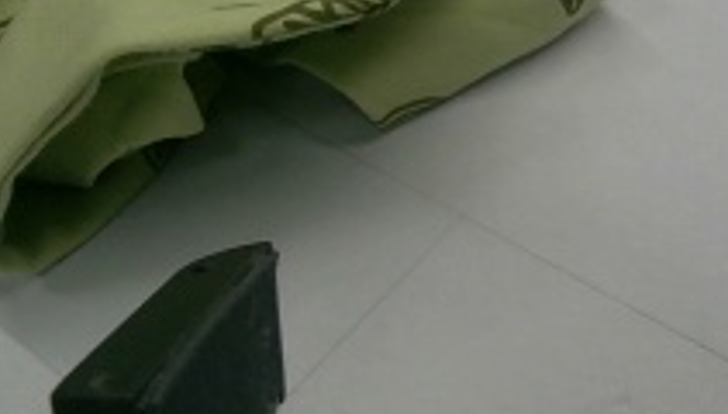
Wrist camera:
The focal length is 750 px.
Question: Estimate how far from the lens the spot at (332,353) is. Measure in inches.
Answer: 7.0 inches

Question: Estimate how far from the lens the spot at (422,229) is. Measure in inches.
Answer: 7.9 inches

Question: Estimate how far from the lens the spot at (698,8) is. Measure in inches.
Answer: 9.8 inches

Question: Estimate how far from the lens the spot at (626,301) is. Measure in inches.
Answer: 6.9 inches

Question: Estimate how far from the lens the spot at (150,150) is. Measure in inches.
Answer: 9.0 inches

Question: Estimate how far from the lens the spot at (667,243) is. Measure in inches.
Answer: 7.3 inches

